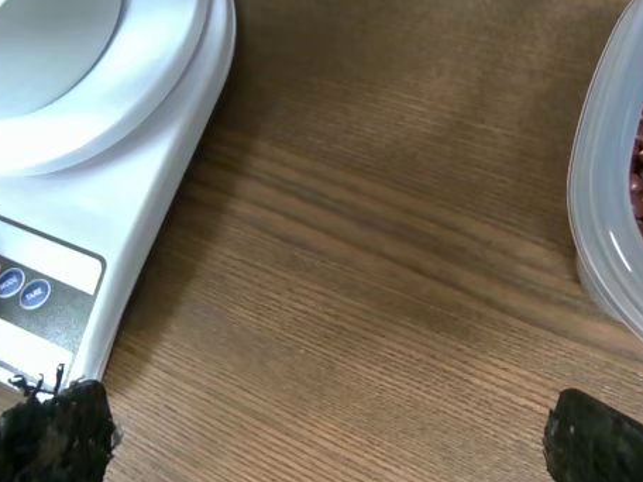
how far left right up down to get on the white scale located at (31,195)
I need it in mm. Return JSON. Use signs: + is right and down. -> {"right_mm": -130, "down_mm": -9}
Robot: what's my move to the white bowl located at (21,57) in my own frame, on all axes? I need it in mm. Return JSON. Count right and down and forward as positive. -> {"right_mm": -104, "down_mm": -64, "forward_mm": 88}
From the tips of the fingers, how far forward along the approach axis is the white scale? I need it in mm. Return JSON. -> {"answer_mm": 111}
